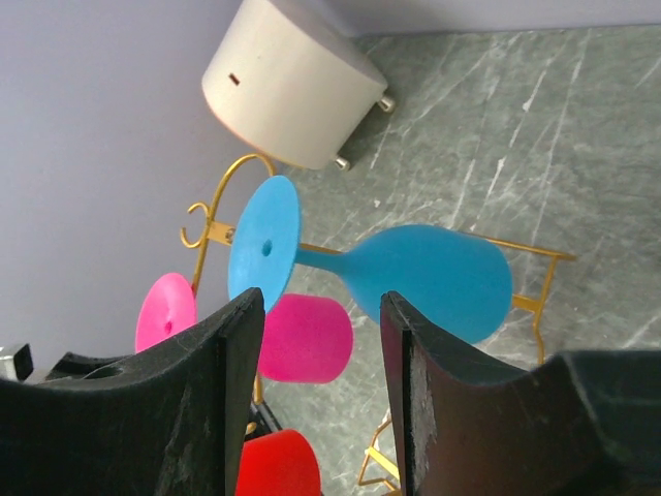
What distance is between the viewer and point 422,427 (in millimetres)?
78

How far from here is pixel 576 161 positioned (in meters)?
0.420

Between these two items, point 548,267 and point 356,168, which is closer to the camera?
point 548,267

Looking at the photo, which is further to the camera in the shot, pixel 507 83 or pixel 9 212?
pixel 9 212

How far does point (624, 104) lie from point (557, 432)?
1.541ft

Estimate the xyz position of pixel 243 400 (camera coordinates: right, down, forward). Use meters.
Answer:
(-0.026, 0.043, 0.113)

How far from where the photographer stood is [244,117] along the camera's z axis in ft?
1.831

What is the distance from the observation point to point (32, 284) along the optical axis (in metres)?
0.737

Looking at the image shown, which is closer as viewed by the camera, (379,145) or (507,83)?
(507,83)

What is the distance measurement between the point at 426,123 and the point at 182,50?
0.469 metres

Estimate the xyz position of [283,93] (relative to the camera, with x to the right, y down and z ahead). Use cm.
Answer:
(-7.3, -20.2, 54.0)

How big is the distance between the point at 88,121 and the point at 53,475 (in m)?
0.801

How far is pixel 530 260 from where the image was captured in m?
0.438

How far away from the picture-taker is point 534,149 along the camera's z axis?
459mm

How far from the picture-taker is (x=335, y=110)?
57.9 cm

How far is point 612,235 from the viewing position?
38.3 centimetres

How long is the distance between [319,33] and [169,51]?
0.328m

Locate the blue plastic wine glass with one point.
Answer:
(434, 279)
